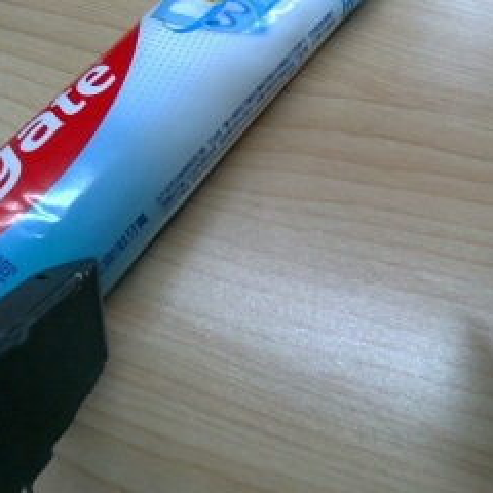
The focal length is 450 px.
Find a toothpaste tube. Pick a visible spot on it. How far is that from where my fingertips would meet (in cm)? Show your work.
Where the fingertips would meet: pixel (318, 272), depth ≈ 11.2 cm
Toothpaste tube: pixel (79, 190), depth ≈ 9.4 cm
Forward = object depth - fingertip depth = 9.4 - 11.2 = -1.8 cm
Right of the fingertips ≈ -5.2 cm
Down from the fingertips ≈ -1.8 cm
Distance = √(forward² + right² + down²) = √((-1.8)² + (-5.2)² + (-1.8)²) = 5.8 cm
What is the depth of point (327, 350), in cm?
11.2
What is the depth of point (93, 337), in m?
0.077
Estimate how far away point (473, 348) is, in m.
0.112
